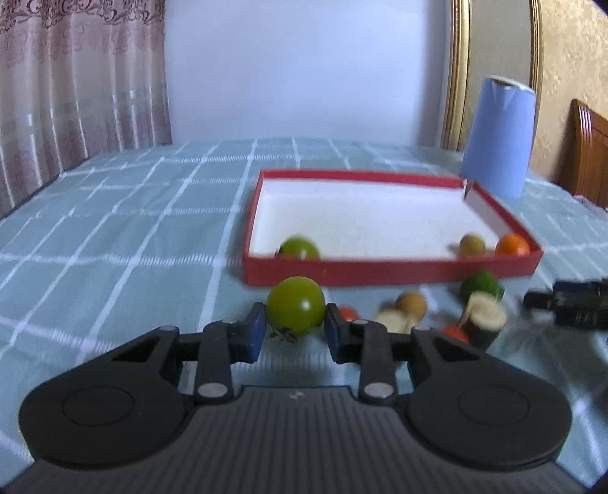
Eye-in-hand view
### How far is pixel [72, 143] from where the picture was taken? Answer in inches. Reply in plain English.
Seen from the camera, pixel [72, 143] lies at a depth of 28.5 in.

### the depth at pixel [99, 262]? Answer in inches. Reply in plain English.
Pixel [99, 262] appears at a camera distance of 9.5 in.

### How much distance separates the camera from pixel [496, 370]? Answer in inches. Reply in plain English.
The z-distance from the camera to pixel [496, 370] is 2.2 in.

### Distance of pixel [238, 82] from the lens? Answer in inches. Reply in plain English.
The camera sees pixel [238, 82] at a depth of 41.4 in.

